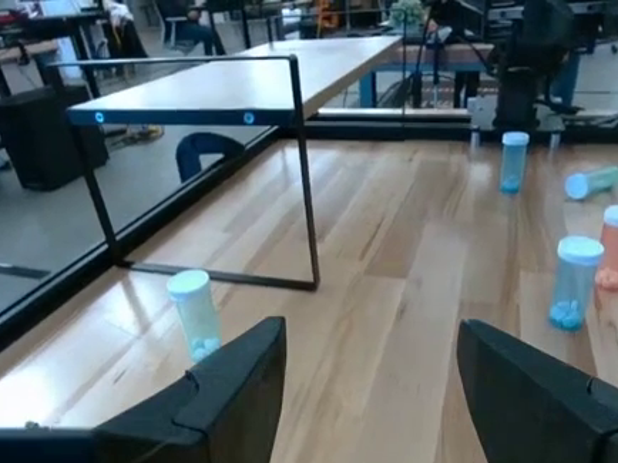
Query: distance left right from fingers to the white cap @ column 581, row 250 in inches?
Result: For the fingers to line up with the white cap @ column 581, row 250, the hand should shift 5.5 in to the right.
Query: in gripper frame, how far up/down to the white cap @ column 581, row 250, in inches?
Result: The up/down offset of the white cap @ column 581, row 250 from the tool axis, in the gripper frame, is 1.4 in down.
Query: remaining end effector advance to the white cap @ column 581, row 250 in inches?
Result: In the gripper's forward direction, the gap from the tips to the white cap @ column 581, row 250 measures 6.9 in.
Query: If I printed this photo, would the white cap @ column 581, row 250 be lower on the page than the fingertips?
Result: No.
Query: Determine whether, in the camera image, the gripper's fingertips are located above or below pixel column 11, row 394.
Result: The gripper's fingertips appear above pixel column 11, row 394 in the camera image.
